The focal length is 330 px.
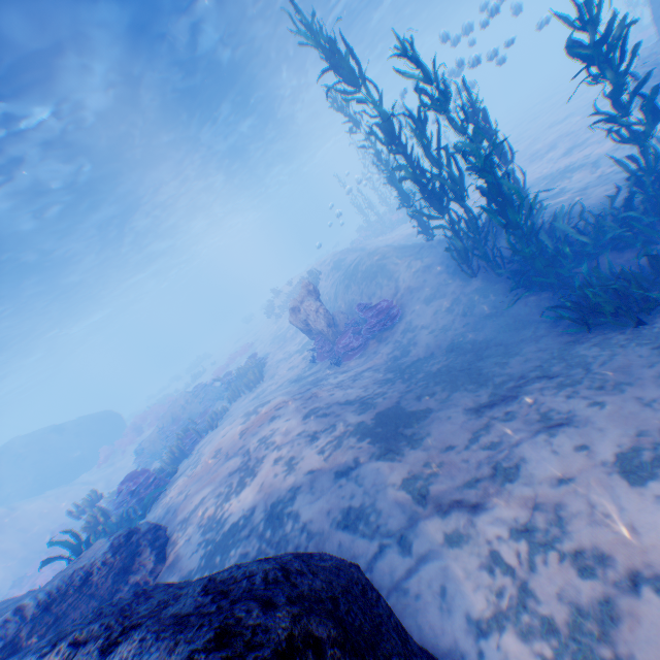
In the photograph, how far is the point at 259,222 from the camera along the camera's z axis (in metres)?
75.1

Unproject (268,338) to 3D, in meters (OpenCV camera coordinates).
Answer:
(-4.82, 0.69, 25.91)

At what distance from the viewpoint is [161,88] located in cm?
1394

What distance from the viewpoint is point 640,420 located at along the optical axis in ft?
11.4

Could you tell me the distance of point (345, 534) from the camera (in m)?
4.04

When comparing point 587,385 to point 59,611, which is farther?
point 59,611

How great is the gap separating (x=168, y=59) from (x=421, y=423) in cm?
1615

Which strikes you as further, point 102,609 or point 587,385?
point 587,385

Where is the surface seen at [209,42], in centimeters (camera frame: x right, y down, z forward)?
(-497, -1187, 1364)

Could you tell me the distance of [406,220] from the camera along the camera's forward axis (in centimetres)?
2678

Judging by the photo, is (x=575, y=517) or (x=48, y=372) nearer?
(x=575, y=517)

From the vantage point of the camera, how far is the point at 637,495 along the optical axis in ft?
9.50

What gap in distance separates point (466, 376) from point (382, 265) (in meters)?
7.91

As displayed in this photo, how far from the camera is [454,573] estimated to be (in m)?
3.21

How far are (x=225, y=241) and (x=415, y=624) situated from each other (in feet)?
222

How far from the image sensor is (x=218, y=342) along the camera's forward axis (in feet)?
168

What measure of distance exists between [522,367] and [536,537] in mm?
3240

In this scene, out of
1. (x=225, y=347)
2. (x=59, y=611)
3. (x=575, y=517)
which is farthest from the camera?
(x=225, y=347)

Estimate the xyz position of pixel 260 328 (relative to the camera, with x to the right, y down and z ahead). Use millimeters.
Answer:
(-6855, -152, 32500)

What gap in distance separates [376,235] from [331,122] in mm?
21429

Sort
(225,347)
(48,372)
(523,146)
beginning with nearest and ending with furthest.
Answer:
(523,146) → (225,347) → (48,372)

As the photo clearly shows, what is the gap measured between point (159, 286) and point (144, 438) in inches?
1658

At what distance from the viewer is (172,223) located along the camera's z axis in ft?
101
